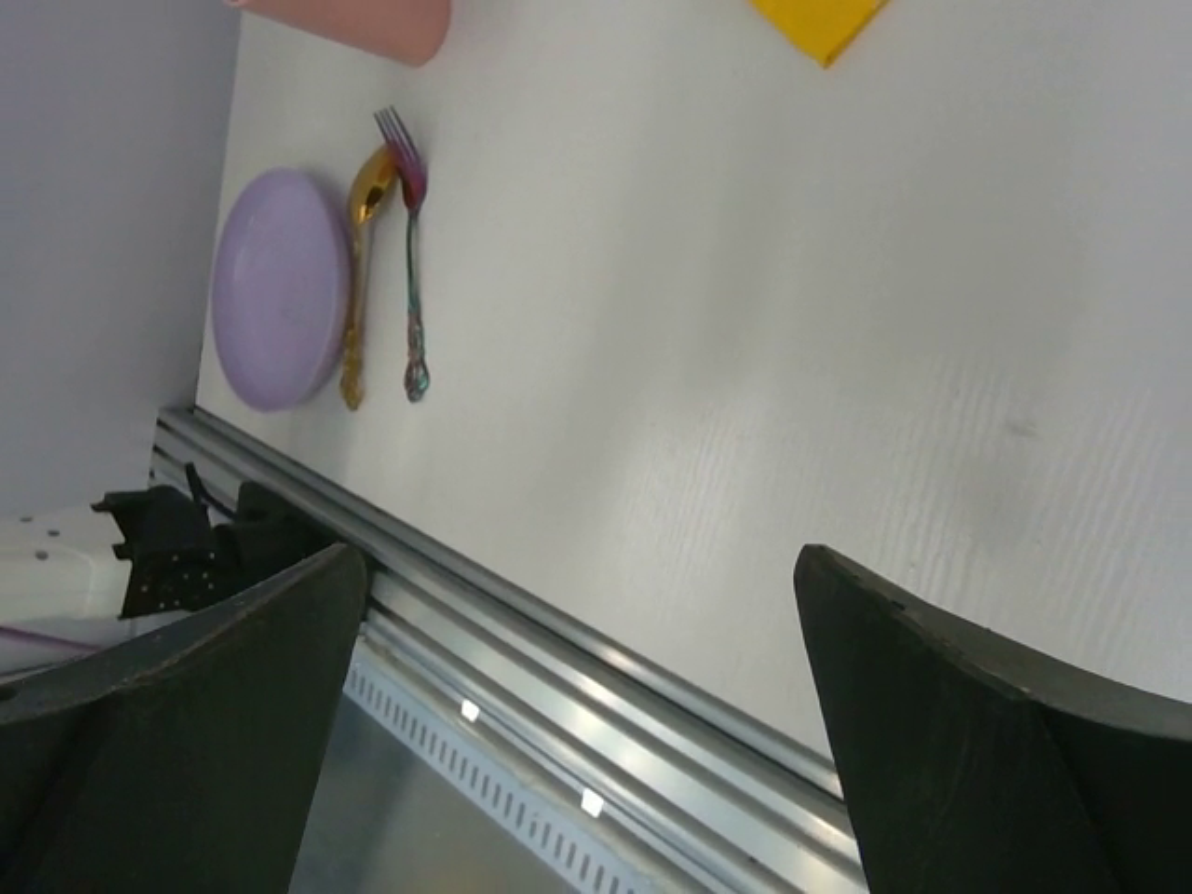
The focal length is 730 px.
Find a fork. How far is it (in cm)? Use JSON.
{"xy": [403, 153], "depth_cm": 51.6}
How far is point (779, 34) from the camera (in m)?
0.35
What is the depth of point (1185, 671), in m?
0.26
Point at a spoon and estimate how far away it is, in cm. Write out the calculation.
Location: (375, 181)
Opposite edges: (340, 394), (378, 149)
Size in the image = √((378 − 340)² + (394 − 149)²) = 248 px
True size ≈ 18.6 cm
Distance from the camera = focal length × true size / size in the image = 730 × 18.6 / 248 = 54.8 cm
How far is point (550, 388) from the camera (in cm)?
44.8
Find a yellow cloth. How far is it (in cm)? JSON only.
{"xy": [822, 27], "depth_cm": 33.7}
